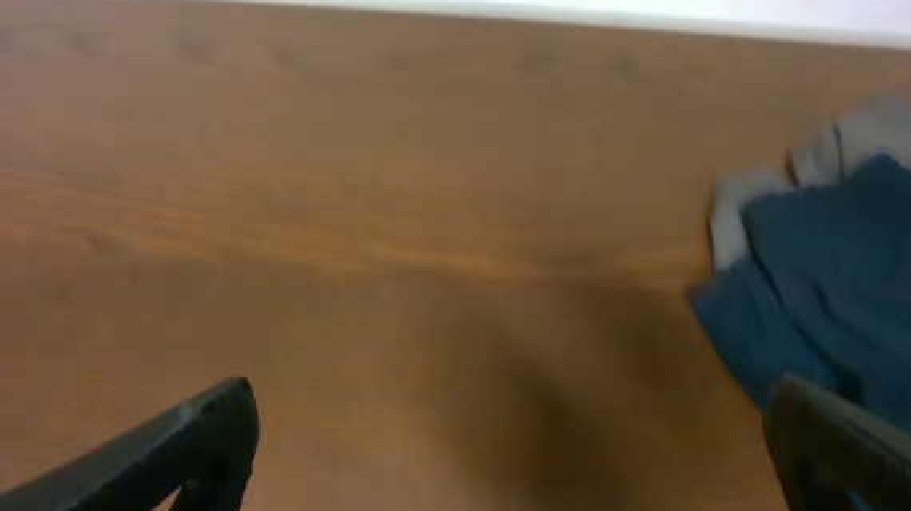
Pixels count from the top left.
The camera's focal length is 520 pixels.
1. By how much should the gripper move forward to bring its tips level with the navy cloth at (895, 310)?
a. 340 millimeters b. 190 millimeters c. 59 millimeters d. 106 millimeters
b.
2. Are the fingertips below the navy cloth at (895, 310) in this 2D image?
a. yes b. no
a.
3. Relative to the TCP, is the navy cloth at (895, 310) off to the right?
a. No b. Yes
b.
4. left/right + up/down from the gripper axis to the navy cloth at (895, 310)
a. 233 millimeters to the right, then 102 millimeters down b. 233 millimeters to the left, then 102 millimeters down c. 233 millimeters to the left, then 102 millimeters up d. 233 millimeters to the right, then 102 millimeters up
a.
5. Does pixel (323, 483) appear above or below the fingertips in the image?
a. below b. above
a.
